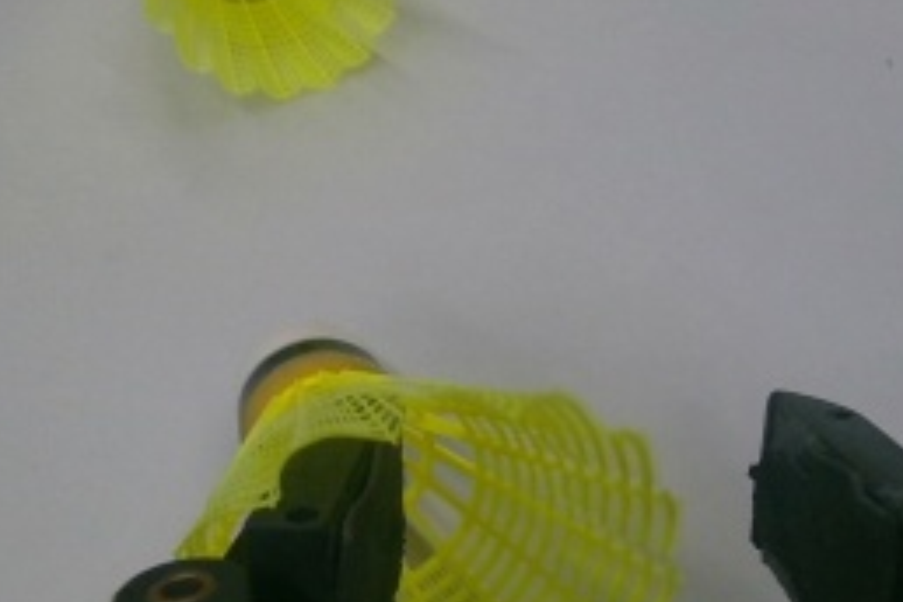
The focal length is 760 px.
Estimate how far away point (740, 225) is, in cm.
17.0
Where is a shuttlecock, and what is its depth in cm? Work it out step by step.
Location: (274, 33)
Opposite edges: (176, 38), (376, 38)
Size in the image = 376 − 176 = 200 px
Physical size ≈ 5.2 cm
Depth = focal length × physical size ÷ size in the image = 760 × 5.2 ÷ 200 = 19.8 cm
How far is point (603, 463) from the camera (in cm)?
14.0
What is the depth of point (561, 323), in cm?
15.8
